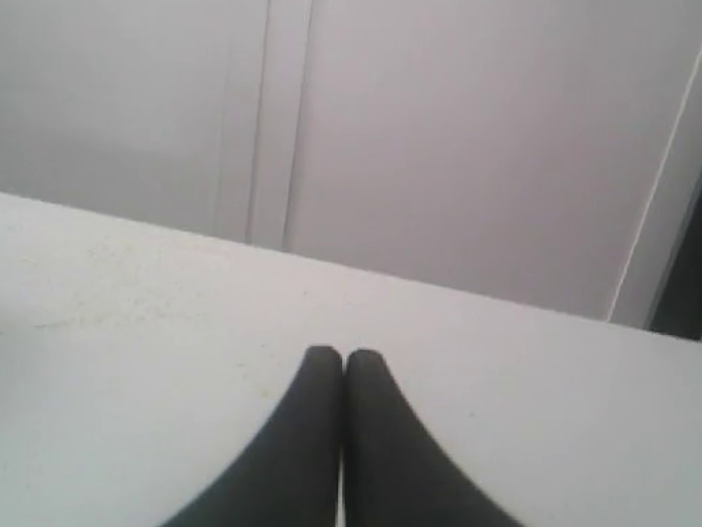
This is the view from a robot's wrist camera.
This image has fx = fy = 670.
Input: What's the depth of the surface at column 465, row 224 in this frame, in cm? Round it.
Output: 109 cm.
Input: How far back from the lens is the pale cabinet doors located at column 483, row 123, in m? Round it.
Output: 1.02 m.
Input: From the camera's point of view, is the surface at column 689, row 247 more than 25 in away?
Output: Yes.
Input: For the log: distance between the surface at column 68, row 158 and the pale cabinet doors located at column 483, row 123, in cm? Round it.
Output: 70 cm.
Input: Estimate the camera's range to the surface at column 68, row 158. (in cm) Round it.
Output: 114 cm.
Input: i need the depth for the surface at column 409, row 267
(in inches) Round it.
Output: 45 in.
